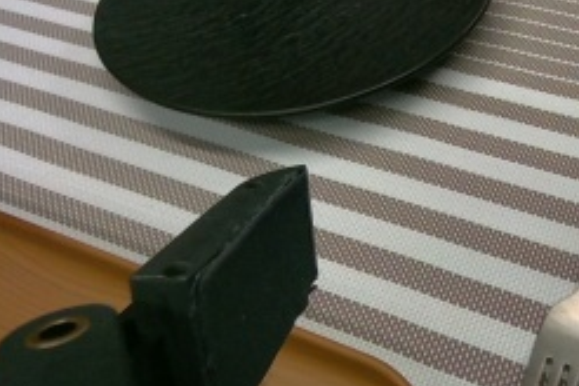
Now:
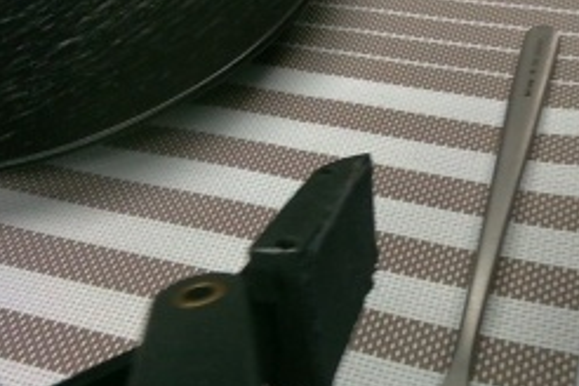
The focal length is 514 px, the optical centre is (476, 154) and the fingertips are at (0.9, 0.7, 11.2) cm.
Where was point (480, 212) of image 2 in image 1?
out of view
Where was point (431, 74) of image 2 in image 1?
[560, 84]
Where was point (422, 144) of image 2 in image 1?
[556, 134]
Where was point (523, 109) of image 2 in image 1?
out of view
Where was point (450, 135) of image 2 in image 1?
[576, 129]
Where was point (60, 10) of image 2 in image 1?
[281, 12]
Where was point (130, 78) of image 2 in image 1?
[344, 65]
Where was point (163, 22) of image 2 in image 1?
[360, 27]
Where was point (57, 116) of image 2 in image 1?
[298, 86]
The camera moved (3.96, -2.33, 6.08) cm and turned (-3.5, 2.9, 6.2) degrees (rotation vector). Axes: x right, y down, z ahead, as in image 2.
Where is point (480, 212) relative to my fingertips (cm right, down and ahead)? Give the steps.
Same point in image 1: out of view, so can't triangulate
Estimated depth ≈ 15.4 cm
Right of the camera = (x - centre x) · depth / focal length = (480 - 476) · 15.4 / 514 = 0.1 cm
Down from the camera = (y - centre y) · depth / focal length = (212 - 154) · 15.4 / 514 = 1.7 cm
Offset = (right, down, depth) - fingertips = (0.1, 1.7, 15.4) - (0.9, 0.7, 11.2) = (-0.8, 1.0, 4.2) cm
Between the fingers? no
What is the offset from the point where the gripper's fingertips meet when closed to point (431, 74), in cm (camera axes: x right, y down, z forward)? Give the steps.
Same point in image 1: (560, 84)
Lens distortion: small
Corrected for the turn = (560, 84) rotated by (3.5, -2.9, -6.2) degrees = (525, 45)
Disparity in x = 525 - 431 = 94 px
Pixels from centre = 525 - 476 = 49 px
Depth = (focal length · move right - pixels from centre · move ahead) / disparity = (514 · 3.96 - 49 · 6.08) / 94 = (2035.44 - 297.92) / 94 = 1737.52 / 94 = 18.5 cm
Right of the camera = (x - centre x) · depth / focal length = (431 - 476) · 18.5 / 514 = -1.6 cm
Down from the camera = (y - centre y) · depth / focal length = (74 - 154) · 18.5 / 514 = -2.9 cm
Offset = (right, down, depth) - fingertips = (-1.6, -2.9, 18.5) - (0.9, 0.7, 11.2) = (-2.5, -3.6, 7.3) cm
Between the fingers? no
